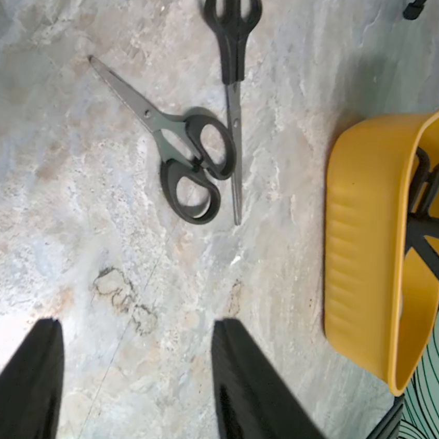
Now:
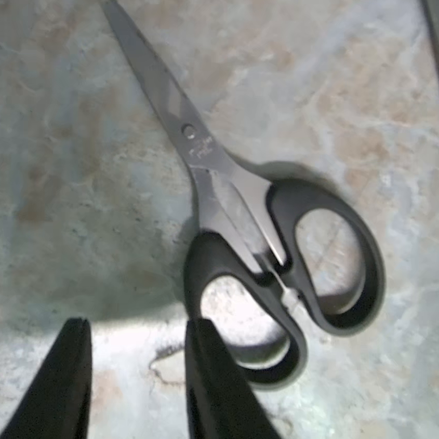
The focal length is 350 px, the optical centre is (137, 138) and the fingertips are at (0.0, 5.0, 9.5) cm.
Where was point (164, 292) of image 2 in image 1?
[109, 231]
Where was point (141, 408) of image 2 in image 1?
[85, 313]
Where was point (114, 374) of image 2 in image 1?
[73, 288]
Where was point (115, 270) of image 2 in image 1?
[86, 216]
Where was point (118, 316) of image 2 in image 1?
[83, 247]
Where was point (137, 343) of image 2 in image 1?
[90, 267]
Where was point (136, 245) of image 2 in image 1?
[100, 200]
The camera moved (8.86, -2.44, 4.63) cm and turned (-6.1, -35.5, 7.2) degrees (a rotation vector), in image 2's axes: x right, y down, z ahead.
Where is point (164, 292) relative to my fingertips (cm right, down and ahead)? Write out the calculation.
Same point in image 1: (109, 231)
Lens distortion: small
With the camera's turn undone = (109, 231) rotated by (6.1, 35.5, -7.2) degrees = (356, 191)
Parallax in x = 356 - 164 = 192 px
Pixels from centre = 356 - 137 = 219 px
Depth = (focal length × move right - pixels from centre × move ahead) / parallax = (350 × 8.86 - 219 × 4.63) / 192 = (3101 - 1013.97) / 192 = 2087.03 / 192 = 10.9 cm
Right of the camera ≈ 0.8 cm
Down from the camera ≈ 4.5 cm
Offset = (right, down, depth) - fingertips = (0.8, 4.5, 10.9) - (0.0, 5.0, 9.5) = (0.8, -0.5, 1.4) cm
Between the fingers? maybe
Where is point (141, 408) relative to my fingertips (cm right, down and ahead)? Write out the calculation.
Same point in image 1: (85, 313)
Lens distortion: small
With the camera's turn undone = (85, 313) rotated by (6.1, 35.5, -7.2) degrees = (336, 277)
Parallax in x = 336 - 141 = 195 px
Pixels from centre = 336 - 137 = 199 px
Depth = (focal length × move right - pixels from centre × move ahead) / parallax = (350 × 8.86 - 199 × 4.63) / 195 = (3101 - 921.37) / 195 = 2179.63 / 195 = 11.2 cm
Right of the camera ≈ 0.1 cm
Down from the camera ≈ 8.1 cm
Offset = (right, down, depth) - fingertips = (0.1, 8.1, 11.2) - (0.0, 5.0, 9.5) = (0.1, 3.1, 1.7) cm
Between the fingers? no
